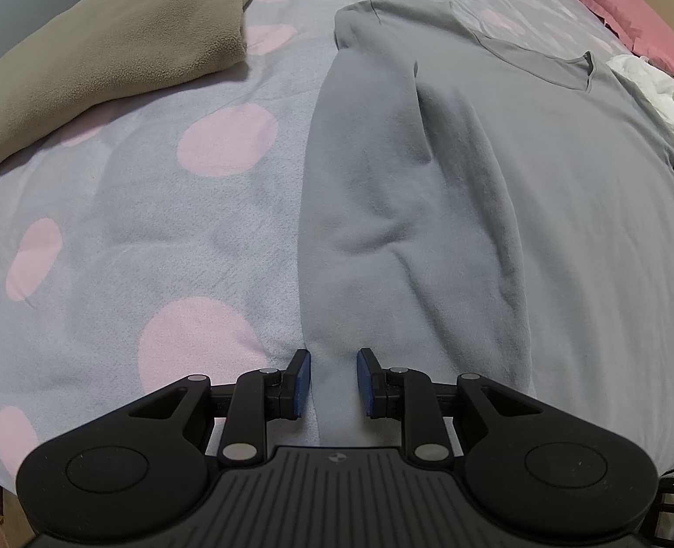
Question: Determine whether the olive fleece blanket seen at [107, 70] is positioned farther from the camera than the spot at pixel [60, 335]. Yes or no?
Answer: Yes.

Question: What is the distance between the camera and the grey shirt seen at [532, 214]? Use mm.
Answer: 183 mm.

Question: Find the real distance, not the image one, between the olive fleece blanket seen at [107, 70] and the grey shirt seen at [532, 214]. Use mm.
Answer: 347 mm.

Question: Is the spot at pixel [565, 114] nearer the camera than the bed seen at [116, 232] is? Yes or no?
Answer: No.

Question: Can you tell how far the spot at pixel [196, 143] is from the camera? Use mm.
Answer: 200 mm.

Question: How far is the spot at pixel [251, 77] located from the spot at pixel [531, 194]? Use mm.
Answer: 234 mm.

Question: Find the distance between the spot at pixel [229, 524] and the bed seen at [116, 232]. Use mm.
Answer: 199 mm.

